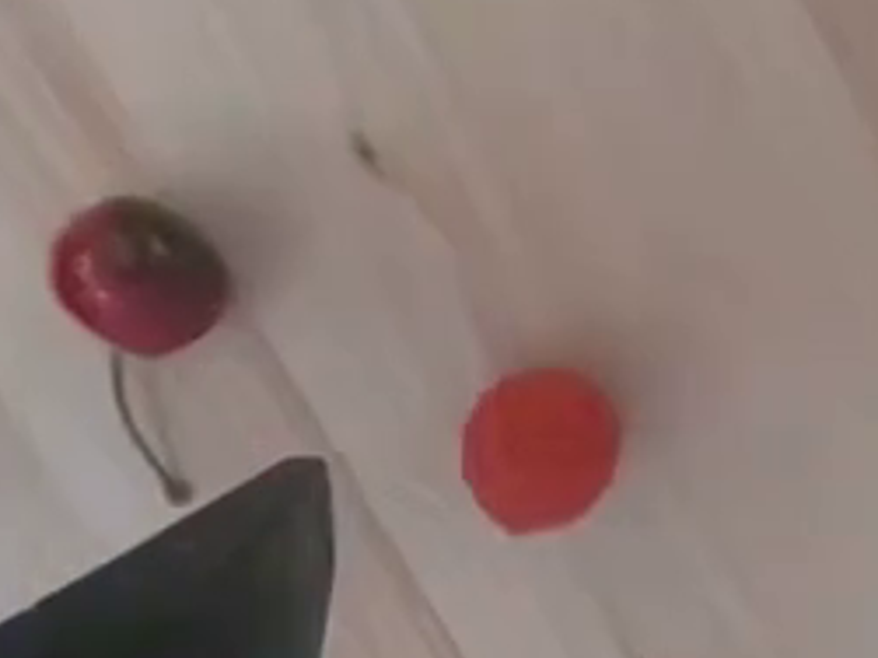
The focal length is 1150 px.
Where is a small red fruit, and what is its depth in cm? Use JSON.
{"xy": [540, 446], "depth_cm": 16.1}
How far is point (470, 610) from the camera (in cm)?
18.6
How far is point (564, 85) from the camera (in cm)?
16.1
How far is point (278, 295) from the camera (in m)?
0.18
